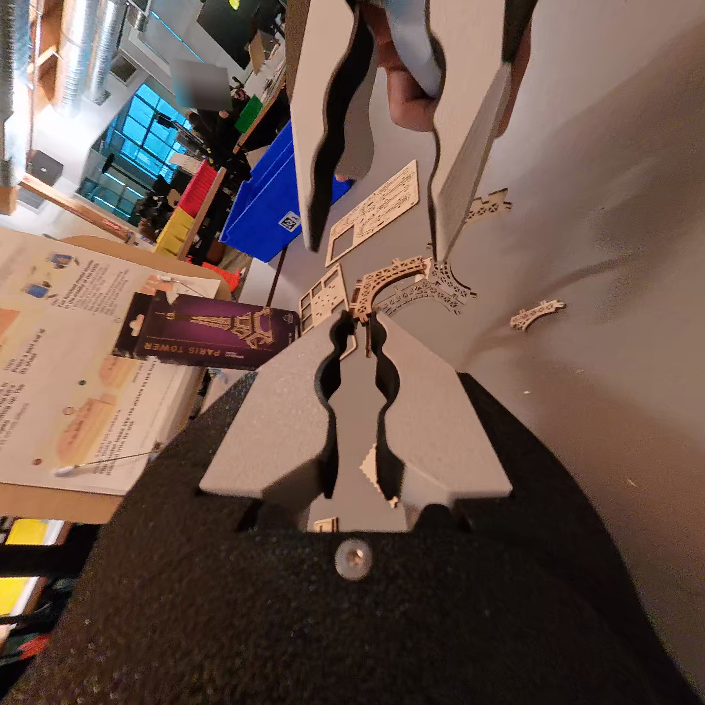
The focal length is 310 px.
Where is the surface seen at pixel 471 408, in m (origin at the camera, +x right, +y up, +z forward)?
(0.032, -0.015, 0.083)

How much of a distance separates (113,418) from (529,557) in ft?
1.391

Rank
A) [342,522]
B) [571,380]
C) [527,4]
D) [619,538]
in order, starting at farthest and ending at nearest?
[342,522] → [571,380] → [619,538] → [527,4]

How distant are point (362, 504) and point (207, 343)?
10.45 inches

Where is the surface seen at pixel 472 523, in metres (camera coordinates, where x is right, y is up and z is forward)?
(0.023, -0.032, 0.059)

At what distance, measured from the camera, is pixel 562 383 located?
0.182 meters

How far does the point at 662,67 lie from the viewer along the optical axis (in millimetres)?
213

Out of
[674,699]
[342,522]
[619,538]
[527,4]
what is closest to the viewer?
[674,699]

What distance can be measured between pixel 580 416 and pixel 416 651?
17.3 cm

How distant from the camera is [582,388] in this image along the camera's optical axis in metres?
0.174

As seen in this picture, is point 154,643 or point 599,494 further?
point 599,494

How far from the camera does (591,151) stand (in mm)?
227

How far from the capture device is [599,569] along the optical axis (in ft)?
0.172

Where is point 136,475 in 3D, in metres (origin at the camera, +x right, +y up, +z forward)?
(-0.224, -0.128, 0.326)

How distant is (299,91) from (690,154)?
23.0cm

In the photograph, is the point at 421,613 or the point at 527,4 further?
the point at 527,4

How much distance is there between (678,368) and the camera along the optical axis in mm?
149

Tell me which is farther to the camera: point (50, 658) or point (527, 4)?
point (527, 4)

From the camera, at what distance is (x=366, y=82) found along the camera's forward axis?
15.0 centimetres

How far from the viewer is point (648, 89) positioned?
8.45 inches

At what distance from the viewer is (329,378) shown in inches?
4.02

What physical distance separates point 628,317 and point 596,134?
161 millimetres

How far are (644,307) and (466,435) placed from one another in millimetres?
168
